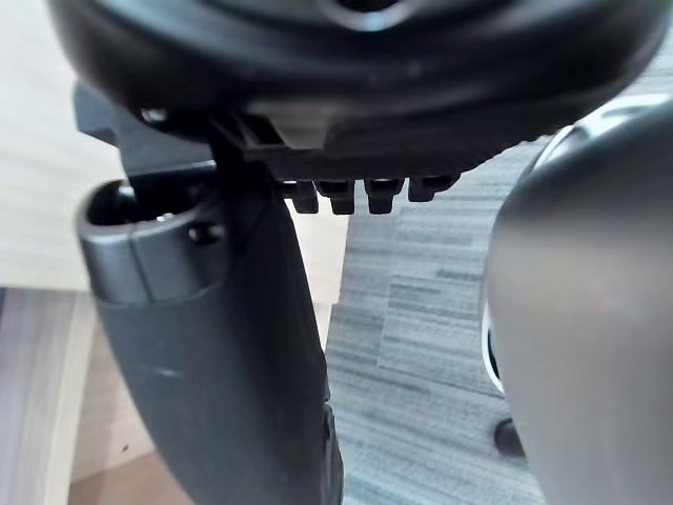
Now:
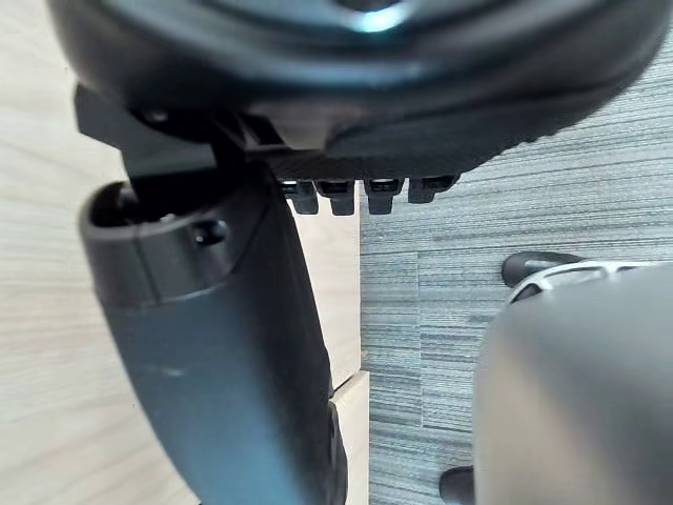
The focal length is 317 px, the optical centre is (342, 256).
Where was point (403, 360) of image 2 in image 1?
[371, 305]
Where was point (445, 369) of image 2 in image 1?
[408, 317]
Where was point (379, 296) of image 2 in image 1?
[358, 244]
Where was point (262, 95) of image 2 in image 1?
on the gripper
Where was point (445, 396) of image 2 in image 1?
[403, 341]
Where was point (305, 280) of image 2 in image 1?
on the gripper
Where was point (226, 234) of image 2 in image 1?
on the gripper
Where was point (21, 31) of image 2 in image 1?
out of view
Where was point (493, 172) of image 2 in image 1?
hidden
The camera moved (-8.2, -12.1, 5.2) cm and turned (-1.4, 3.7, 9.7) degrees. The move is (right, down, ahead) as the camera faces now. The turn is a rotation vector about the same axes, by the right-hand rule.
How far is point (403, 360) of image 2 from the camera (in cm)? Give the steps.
In image 1: (371, 305)
Lens distortion: small
With the camera's turn undone = (371, 305) rotated by (1.4, -3.7, -9.7) degrees = (358, 293)
Disparity in y = 293 - 360 = -67 px
Pixels from centre = 293 - 256 = 37 px
Depth = (focal length * move down - pixels from centre * move ahead) / disparity = (317 * (-12.1) - 37 * 5.2) / (-67) = (-3835.7 - 192.4) / (-67) = -4028.1 / (-67) = 60.1 cm
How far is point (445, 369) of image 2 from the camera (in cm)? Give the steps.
In image 1: (408, 317)
Lens distortion: small
With the camera's turn undone = (408, 317) rotated by (1.4, -3.7, -9.7) degrees = (395, 298)
Disparity in y = 298 - 369 = -71 px
Pixels from centre = 298 - 256 = 42 px
Depth = (focal length * move down - pixels from centre * move ahead) / disparity = (317 * (-12.1) - 42 * 5.2) / (-71) = (-3835.7 - 218.4) / (-71) = -4054.1 / (-71) = 57.1 cm
